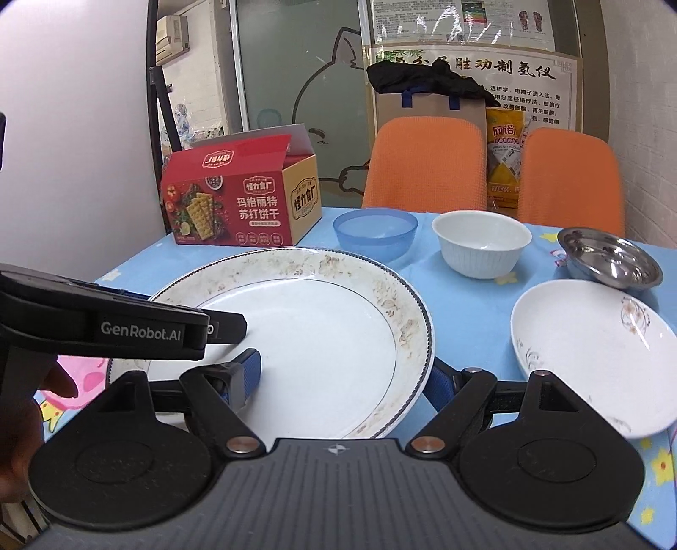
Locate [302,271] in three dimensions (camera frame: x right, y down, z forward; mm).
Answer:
(-22, -2, 196)

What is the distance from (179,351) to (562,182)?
974 millimetres

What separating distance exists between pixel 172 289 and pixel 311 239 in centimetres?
28.7

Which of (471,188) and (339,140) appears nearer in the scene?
(471,188)

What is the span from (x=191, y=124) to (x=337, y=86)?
1.004 m

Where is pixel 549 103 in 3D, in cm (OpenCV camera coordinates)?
(87.1, -70.9, 94.3)

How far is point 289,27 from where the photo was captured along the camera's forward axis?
1.199 metres

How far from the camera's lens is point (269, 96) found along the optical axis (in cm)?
143.7

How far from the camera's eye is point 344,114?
1.358m

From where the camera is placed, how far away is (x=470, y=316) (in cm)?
26.9

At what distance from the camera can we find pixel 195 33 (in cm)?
136.3

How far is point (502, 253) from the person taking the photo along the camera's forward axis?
0.903 feet

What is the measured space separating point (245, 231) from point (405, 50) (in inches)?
46.28

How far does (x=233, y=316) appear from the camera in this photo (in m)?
0.159

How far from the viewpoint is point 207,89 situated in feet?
5.026

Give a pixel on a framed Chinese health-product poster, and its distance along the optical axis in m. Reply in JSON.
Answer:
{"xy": [504, 72], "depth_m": 0.960}

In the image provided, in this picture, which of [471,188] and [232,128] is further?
[232,128]

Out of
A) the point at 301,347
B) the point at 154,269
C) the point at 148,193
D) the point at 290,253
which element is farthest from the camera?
the point at 148,193
